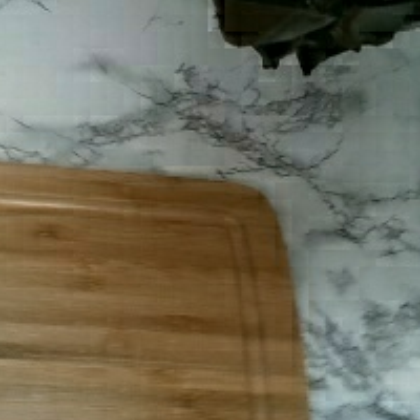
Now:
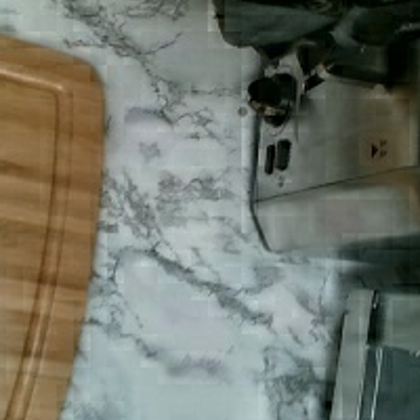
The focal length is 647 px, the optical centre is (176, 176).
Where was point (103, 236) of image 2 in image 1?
[312, 395]
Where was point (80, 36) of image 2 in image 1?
[234, 164]
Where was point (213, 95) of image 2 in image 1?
[397, 201]
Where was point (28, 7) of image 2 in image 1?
[173, 144]
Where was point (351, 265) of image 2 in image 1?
out of view
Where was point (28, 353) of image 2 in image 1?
out of view
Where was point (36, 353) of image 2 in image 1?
out of view
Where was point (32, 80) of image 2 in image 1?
[196, 217]
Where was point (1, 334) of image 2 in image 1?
out of view
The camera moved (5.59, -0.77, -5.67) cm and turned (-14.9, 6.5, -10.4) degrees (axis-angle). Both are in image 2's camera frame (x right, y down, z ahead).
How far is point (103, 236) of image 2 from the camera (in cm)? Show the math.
Match in image 1: (312, 395)
Lens distortion: small
Corrected for the turn = (312, 395) rotated by (14.9, -6.5, 10.4) degrees = (208, 231)
Shift in x = 208 - 103 = 105 px
Pixels from centre = 208 - 176 = 32 px
Depth = (focal length * move right - pixels from centre * move ahead) / shift = (647 * 5.59 - 32 * (-5.67)) / 105 = (3616.73 - (-181.44)) / 105 = 3798.17 / 105 = 36.2 cm
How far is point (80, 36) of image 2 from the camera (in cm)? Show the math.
Match in image 1: (234, 164)
Lens distortion: small
Corrected for the turn = (234, 164) rotated by (14.9, -6.5, 10.4) degrees = (178, -3)
Shift in x = 178 - 80 = 98 px
Pixels from centre = 178 - 176 = 2 px
Depth = (focal length * move right - pixels from centre * move ahead) / shift = (647 * 5.59 - 2 * (-5.67)) / 98 = (3616.73 - (-11.34)) / 98 = 3628.07 / 98 = 37.0 cm
